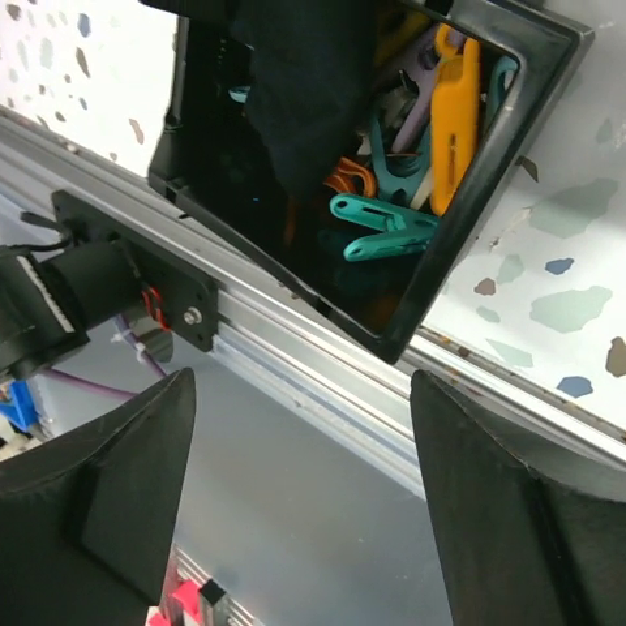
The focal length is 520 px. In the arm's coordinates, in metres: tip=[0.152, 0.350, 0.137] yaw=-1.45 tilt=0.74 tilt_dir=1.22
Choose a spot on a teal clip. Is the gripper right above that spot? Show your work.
Teal clip: at (407, 228)
Spot straight below the gripper: (390, 313)
Gap right in the image ~ -0.021 m (as if seen from straight overhead; perspective puts the point's pixel right of the landing spot)
Gap up in the image ~ 0.012 m
Image right, in the arm's axes = (cos(yaw), sin(yaw)) = (cos(-1.45), sin(-1.45)) = (0.121, -0.993)
Image up, in the arm's axes = (-sin(yaw), cos(yaw)) = (0.993, 0.121)
Move = gap right * image right + gap up * image up = -0.021 * (0.121, -0.993) + 0.012 * (0.993, 0.121) = (0.009, 0.022) m
Target = tip + move = (0.152, 0.350) + (0.009, 0.022) = (0.161, 0.372) m
Length of the move = sqrt(0.009**2 + 0.022**2) = 0.024 m
Lined up (within 0.02 m)? 0.024 >= 0.02, so no
